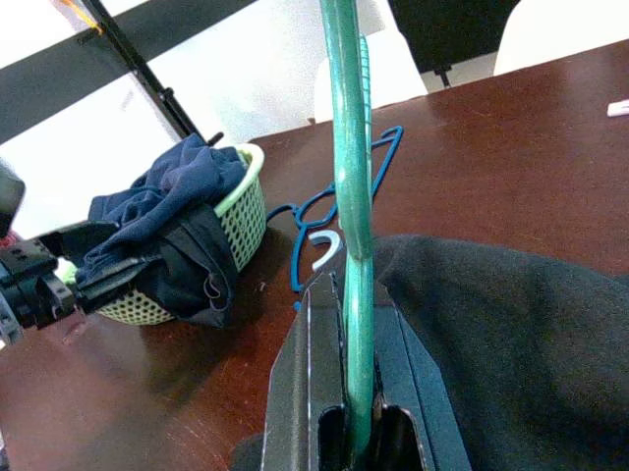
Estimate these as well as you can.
**Question:** how far between the pale green basket at x=245, y=212 and the point at x=341, y=394
Give it in meters.
**Answer:** That's roughly 0.307 m.

**Question:** how far between the point at x=133, y=290 and the point at x=22, y=249
Give it in meters.
**Answer:** That's roughly 0.076 m.

**Question:** how far between the point at x=520, y=329 and the point at x=505, y=436
Give it in meters.
**Answer:** That's roughly 0.035 m.

**Question:** how far between the point at x=478, y=115 and the point at x=600, y=173
Give it in meters.
**Answer:** That's roughly 0.173 m.

**Question:** What's the depth to the pale green basket at x=245, y=212 in meters?
**Answer:** About 0.362 m from the camera.

